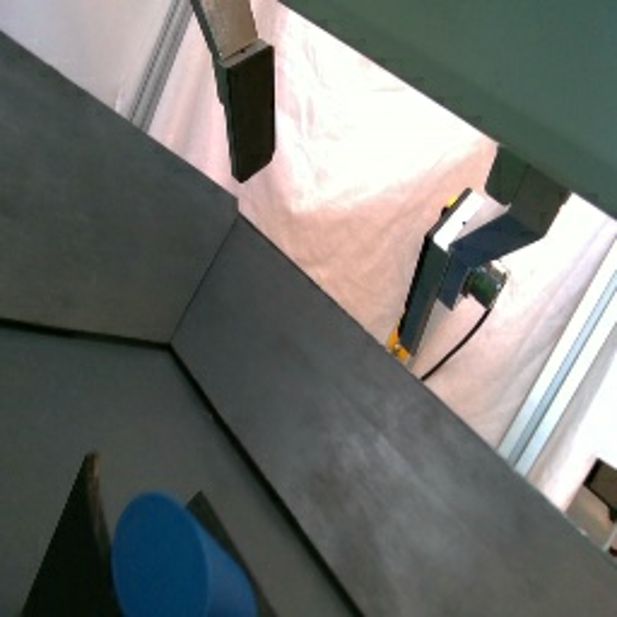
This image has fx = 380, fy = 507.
- What distance separates the spot at (466,577) from the camera in m? Digits only.
= 0.343
- Give the depth of the spot at (304,150) relative to the camera. Use m. Digits only.
= 0.666
- the spot at (461,73) further from lens than the spot at (194,374)
= no
- For this image, is the spot at (543,562) less than 0.6 m away from the camera?
= yes
- The spot at (157,309) is how far from the camera in m? Digits only.
= 0.467
